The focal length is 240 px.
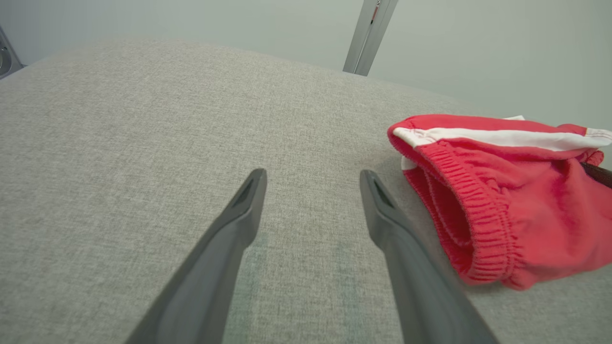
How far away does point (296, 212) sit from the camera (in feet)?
0.480

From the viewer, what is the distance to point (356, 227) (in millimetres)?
148

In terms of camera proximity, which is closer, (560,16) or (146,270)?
(146,270)

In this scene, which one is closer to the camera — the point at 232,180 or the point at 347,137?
the point at 232,180

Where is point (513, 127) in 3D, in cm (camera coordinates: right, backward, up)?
(16.4, -18.1, 2.8)

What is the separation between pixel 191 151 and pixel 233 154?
2.9cm

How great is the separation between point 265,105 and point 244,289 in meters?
0.159

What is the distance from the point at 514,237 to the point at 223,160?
0.173 meters

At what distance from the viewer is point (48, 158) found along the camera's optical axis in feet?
0.464

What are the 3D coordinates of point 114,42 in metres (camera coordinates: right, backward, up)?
(-0.235, -0.275, 0.149)

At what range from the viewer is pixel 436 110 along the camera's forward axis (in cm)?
29.6

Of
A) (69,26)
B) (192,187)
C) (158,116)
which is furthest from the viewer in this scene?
(69,26)

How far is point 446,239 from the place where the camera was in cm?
14.4

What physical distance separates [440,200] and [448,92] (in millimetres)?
650

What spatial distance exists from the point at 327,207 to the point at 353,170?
0.042m

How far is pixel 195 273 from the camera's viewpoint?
0.198 ft

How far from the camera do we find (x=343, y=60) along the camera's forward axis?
627mm

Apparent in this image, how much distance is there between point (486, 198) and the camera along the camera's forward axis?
0.116m

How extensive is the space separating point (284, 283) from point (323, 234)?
3.6cm

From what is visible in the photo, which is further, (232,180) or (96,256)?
(232,180)

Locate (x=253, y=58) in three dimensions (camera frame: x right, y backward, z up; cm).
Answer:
(-7.0, -30.3, 13.7)

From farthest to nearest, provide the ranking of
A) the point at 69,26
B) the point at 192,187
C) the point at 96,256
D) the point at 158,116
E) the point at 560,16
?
the point at 69,26 → the point at 560,16 → the point at 158,116 → the point at 192,187 → the point at 96,256

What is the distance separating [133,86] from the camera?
0.208m
